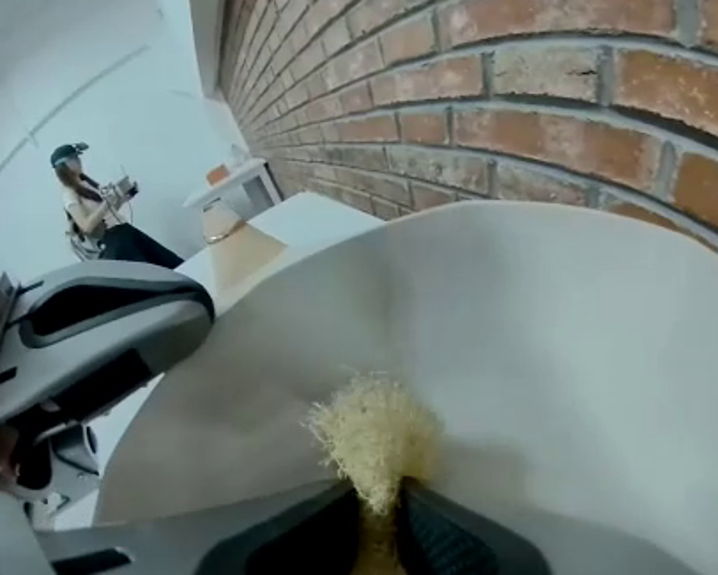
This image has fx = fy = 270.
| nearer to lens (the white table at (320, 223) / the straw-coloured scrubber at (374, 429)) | The straw-coloured scrubber. |
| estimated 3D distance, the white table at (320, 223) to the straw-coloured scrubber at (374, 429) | 40 centimetres. |
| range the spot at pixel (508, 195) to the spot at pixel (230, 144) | 268 centimetres. |
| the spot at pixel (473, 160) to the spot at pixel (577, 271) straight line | 25 centimetres. |
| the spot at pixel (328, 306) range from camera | 15 centimetres. |
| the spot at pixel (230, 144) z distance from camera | 228 centimetres. |
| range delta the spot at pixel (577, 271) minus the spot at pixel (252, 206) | -226 centimetres. |
